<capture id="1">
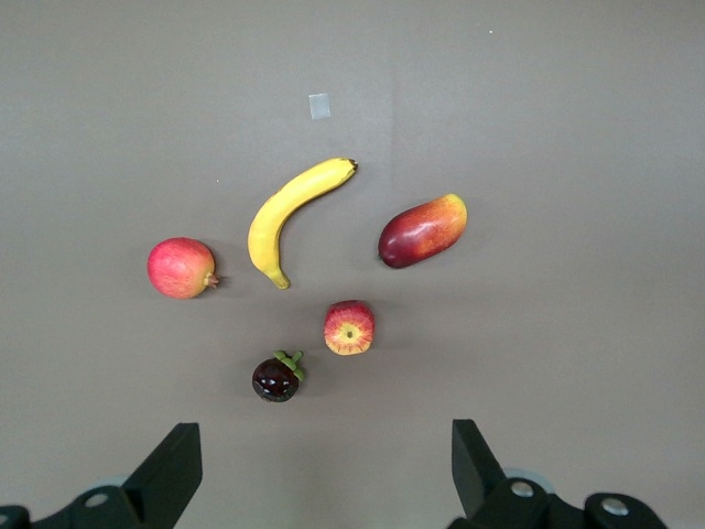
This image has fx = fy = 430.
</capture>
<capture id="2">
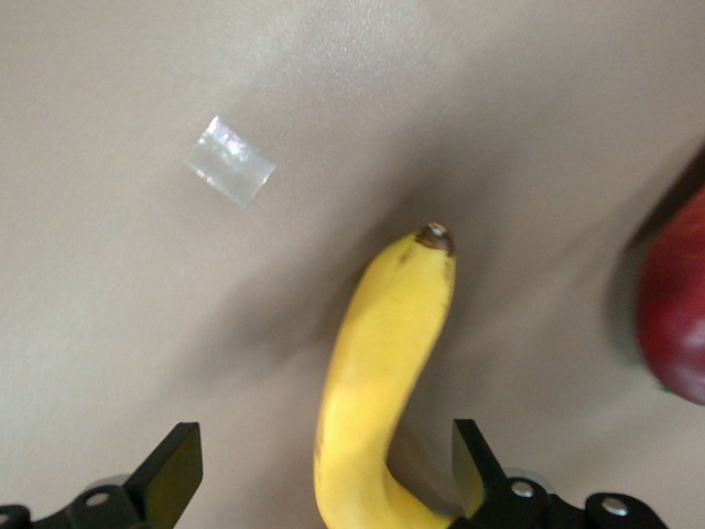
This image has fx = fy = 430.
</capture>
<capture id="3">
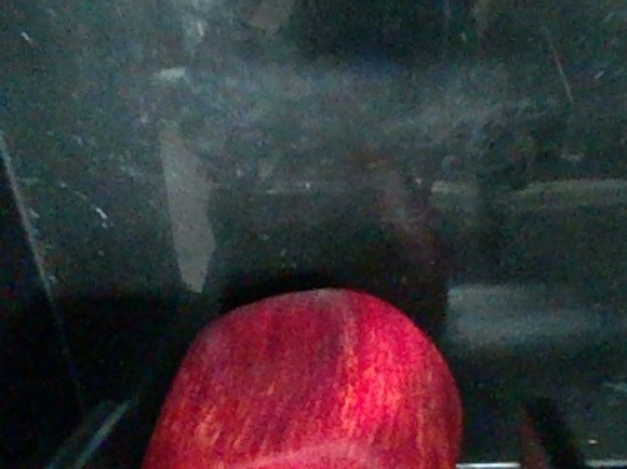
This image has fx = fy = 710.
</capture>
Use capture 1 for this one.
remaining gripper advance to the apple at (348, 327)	0.357 meters
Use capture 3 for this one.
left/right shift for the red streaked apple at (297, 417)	Left: 0.003 meters
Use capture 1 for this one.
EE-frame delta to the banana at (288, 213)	Left: 0.073 meters, up: 0.099 meters, forward: 0.376 meters
